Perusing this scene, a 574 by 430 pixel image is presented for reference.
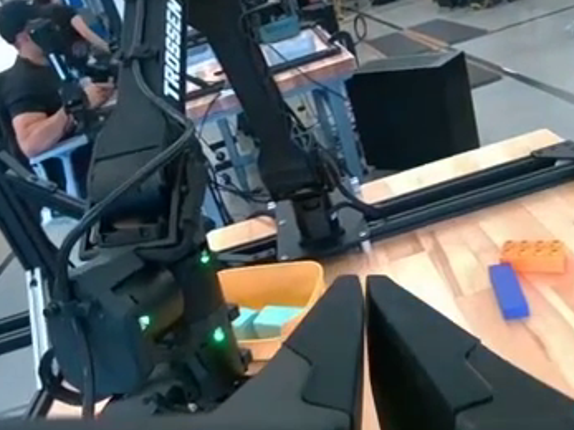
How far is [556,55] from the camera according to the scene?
378.2 cm

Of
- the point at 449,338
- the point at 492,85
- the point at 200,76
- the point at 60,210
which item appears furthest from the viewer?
the point at 492,85

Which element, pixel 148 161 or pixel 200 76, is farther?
pixel 200 76

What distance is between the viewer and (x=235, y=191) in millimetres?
2252

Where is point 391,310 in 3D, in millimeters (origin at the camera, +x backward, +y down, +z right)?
(-86, 15, 17)

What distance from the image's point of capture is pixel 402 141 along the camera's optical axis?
262.2cm

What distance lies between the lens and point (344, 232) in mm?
704

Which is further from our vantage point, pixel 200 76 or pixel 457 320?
pixel 200 76

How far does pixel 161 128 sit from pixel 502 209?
0.476 meters

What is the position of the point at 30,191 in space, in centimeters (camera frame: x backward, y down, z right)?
(-66.2, -2.9, -30.8)

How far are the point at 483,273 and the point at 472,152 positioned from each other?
322mm

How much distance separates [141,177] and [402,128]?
2.377 metres

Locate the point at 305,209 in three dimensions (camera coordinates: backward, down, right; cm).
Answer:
(-70.7, -0.8, 2.5)

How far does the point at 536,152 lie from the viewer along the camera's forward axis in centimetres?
73.2

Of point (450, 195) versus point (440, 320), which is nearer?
point (440, 320)

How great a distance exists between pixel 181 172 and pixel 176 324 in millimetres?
105

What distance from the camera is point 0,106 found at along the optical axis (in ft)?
6.994

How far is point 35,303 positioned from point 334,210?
0.402m

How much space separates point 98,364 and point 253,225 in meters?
0.537

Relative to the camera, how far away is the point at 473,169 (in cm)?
77.6

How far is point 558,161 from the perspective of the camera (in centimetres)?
70.0

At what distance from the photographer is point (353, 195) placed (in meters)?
0.732

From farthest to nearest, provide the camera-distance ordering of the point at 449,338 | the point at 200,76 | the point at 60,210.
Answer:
1. the point at 200,76
2. the point at 60,210
3. the point at 449,338
